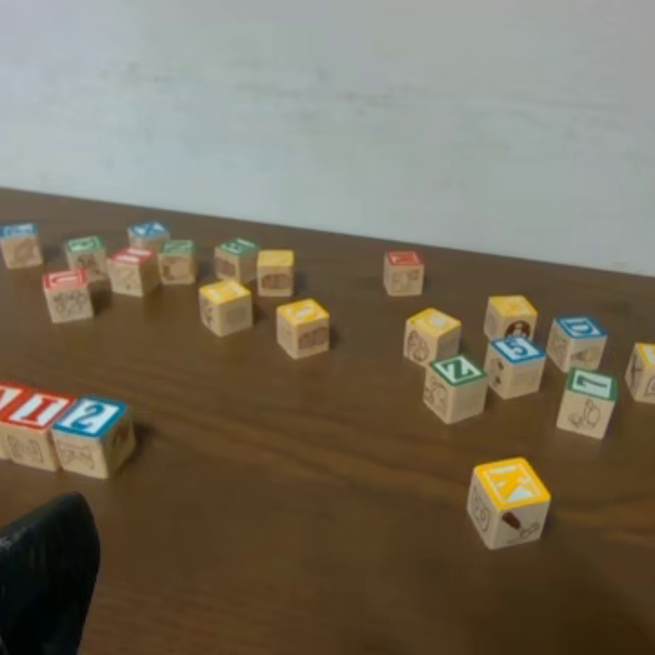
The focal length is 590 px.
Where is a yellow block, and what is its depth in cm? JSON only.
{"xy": [515, 488], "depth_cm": 29.6}
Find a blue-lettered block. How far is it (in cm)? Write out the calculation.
Location: (93, 437)
Edge pixels: (94, 397), (94, 475)
Size in the image = 475 - 397 = 78 px
Actual size ≈ 4.3 cm
Distance from the camera = focal length · actual size / size in the image = 590 · 4.3 / 78 = 32.5 cm
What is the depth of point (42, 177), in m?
0.691
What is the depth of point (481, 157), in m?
0.576
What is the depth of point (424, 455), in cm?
35.6
